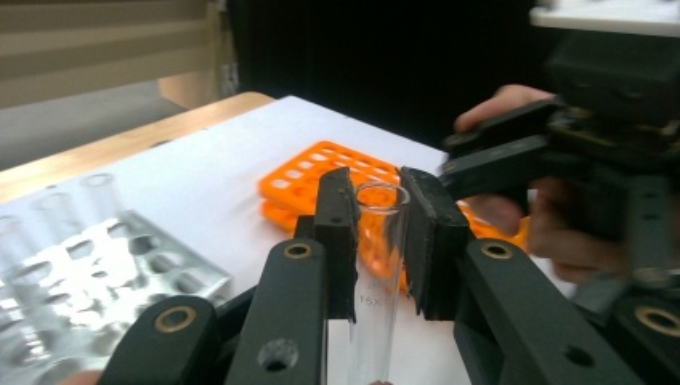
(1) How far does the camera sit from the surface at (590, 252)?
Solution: 17.4 centimeters
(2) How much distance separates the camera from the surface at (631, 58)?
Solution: 11.5 centimeters
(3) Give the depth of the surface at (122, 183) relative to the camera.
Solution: 38.6 centimeters
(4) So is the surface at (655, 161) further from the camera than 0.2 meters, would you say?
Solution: nope
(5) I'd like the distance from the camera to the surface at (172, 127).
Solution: 54.4 centimeters
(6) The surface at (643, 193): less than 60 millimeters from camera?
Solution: nope
